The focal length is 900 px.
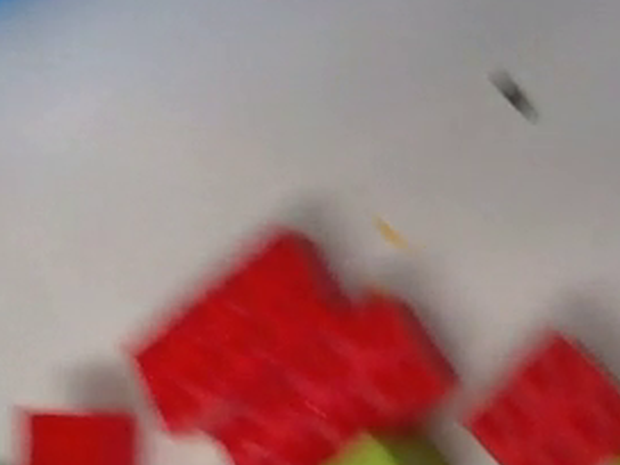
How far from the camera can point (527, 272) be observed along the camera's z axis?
22.8cm

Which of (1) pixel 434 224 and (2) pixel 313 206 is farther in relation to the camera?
(2) pixel 313 206

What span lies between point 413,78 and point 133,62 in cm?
10.4

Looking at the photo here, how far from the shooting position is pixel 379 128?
25.8 cm

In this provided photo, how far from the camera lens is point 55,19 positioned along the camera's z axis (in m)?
0.332

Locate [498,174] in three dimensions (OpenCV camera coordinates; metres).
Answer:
(0.049, -0.015, 0.237)

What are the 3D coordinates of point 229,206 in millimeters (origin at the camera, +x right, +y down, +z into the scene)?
(-25, -7, 280)

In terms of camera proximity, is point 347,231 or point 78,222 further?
point 78,222

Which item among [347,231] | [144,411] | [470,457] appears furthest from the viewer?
[144,411]

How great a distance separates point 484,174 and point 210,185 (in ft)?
0.293

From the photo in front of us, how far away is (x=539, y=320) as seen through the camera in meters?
0.225

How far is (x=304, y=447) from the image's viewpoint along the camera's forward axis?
231mm

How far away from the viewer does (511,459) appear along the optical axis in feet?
0.667

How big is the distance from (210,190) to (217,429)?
0.255 feet

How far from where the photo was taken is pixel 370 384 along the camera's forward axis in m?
0.224

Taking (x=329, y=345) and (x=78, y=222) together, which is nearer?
(x=329, y=345)

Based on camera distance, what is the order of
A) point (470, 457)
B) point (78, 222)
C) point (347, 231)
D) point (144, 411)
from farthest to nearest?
point (78, 222) > point (144, 411) > point (347, 231) > point (470, 457)

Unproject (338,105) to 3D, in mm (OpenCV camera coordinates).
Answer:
(8, -36, 266)

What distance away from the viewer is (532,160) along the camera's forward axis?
233mm

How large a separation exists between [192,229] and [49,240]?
0.063m

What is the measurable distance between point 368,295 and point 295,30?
91 mm

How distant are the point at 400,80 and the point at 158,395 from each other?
4.44 inches

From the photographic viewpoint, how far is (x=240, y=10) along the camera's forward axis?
0.952 ft
